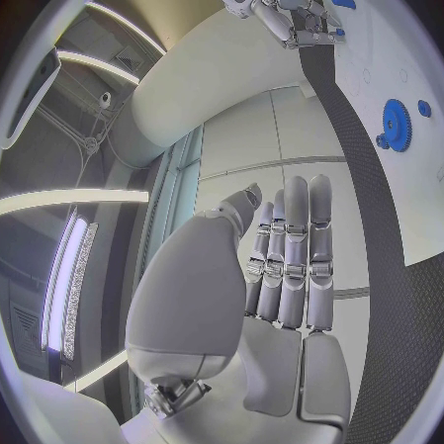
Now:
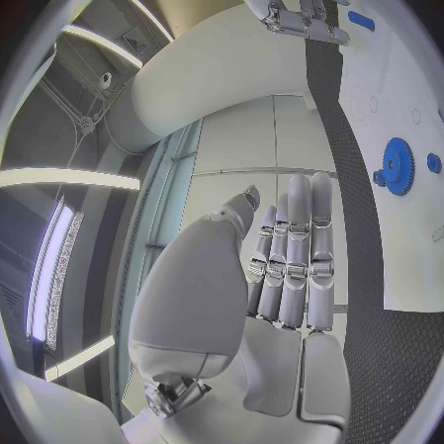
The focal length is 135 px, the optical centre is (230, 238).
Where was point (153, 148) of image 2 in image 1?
[158, 160]
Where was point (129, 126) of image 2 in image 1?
[132, 141]
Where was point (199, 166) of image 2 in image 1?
[204, 171]
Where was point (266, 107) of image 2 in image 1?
[265, 102]
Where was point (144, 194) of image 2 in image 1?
[153, 205]
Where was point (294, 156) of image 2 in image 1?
[297, 146]
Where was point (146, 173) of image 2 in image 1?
[154, 185]
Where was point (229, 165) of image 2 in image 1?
[235, 165]
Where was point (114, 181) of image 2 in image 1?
[123, 196]
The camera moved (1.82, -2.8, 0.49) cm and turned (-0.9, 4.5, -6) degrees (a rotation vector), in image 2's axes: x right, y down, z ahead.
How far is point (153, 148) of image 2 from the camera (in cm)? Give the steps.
Same point in image 1: (158, 160)
Lens distortion: too large to triangulate
Estimated depth ≈ 183.6 cm
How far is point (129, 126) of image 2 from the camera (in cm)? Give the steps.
Same point in image 1: (132, 141)
Lens distortion: too large to triangulate
Estimated depth ≈ 123.1 cm
